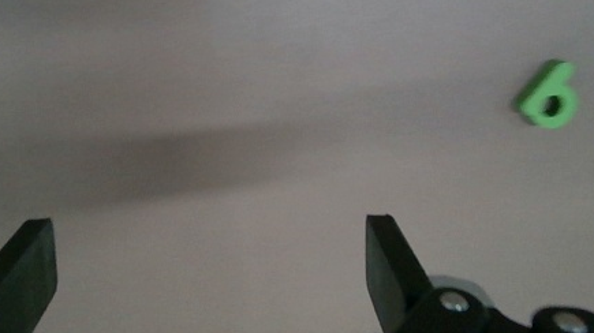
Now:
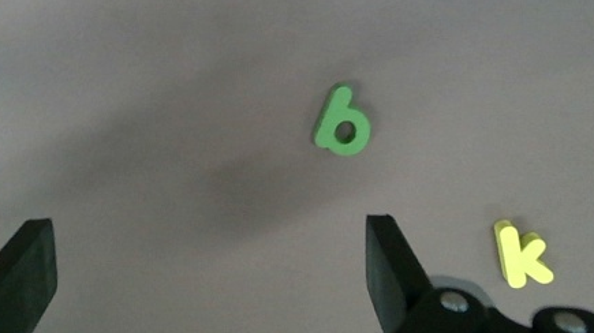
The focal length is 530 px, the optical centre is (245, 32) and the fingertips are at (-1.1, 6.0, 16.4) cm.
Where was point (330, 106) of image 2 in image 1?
[547, 79]
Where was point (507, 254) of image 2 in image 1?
out of view
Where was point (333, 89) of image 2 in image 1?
[552, 63]
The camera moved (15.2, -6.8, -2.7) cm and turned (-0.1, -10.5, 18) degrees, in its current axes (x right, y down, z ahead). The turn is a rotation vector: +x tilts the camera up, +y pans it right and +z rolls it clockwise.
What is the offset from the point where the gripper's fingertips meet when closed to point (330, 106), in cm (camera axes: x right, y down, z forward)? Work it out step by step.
Match in image 1: (547, 79)
Lens distortion: small
Corrected for the turn = (547, 79) rotated by (0.1, 10.5, -18) degrees = (691, -41)
Parallax in x = 691 − 330 = 361 px
Pixels from centre = 691 − 245 = 446 px
Depth = (focal length × move right − pixels from centre × move ahead) / parallax = (530 × 15.2 − 446 × (-2.7)) / 361 = (8056 − (-1204.2)) / 361 = 9260.2 / 361 = 25.7 cm
Right of the camera = (x − centre x) × depth / focal length = (330 − 245) × 25.7 / 530 = 4.1 cm
Down from the camera = (y − centre y) × depth / focal length = (106 − 32) × 25.7 / 530 = 3.6 cm
Offset = (right, down, depth) − fingertips = (4.1, 3.6, 25.7) − (-1.1, 6.0, 16.4) = (5.2, -2.4, 9.3) cm
Is that point where the fingertips would close? no
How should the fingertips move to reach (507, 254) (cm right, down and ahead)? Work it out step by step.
Match in image 1: out of view, so can't triangulate
Depth by eye ≈ 25.9 cm
Right of the camera ≈ 12.9 cm
Down from the camera ≈ 11.0 cm
Offset = (right, down, depth) − fingertips = (12.9, 11.0, 25.9) − (-1.1, 6.0, 16.4) = (14.0, 5.0, 9.5) cm
Is that point where the fingertips would close? no
